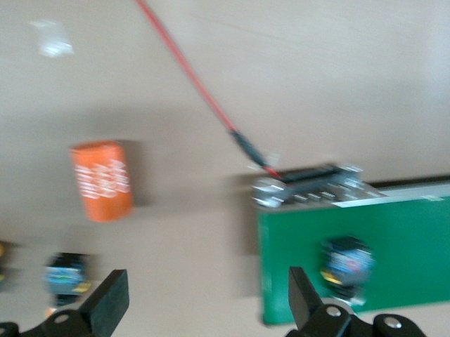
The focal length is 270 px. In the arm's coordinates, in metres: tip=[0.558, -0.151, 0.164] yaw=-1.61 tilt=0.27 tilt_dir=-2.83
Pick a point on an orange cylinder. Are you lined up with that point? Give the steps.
Orange cylinder: at (100, 168)
Where the gripper would land: (204, 176)
Offset right in the image ≈ -0.102 m
Offset up in the image ≈ 0.029 m
Image right, in the arm's axes = (cos(yaw), sin(yaw)) = (cos(-1.61), sin(-1.61)) = (-0.039, -0.999)
Image up, in the arm's axes = (-sin(yaw), cos(yaw)) = (0.999, -0.039)
Move = offset right * image right + offset up * image up = -0.102 * (-0.039, -0.999) + 0.029 * (0.999, -0.039) = (0.033, 0.101) m
Goal = tip + move = (0.558, -0.151) + (0.033, 0.101) = (0.591, -0.050) m
Distance to move = sqrt(0.033^2 + 0.101^2) = 0.106 m
Lined up (within 0.02 m)? 0.106 >= 0.02, so no
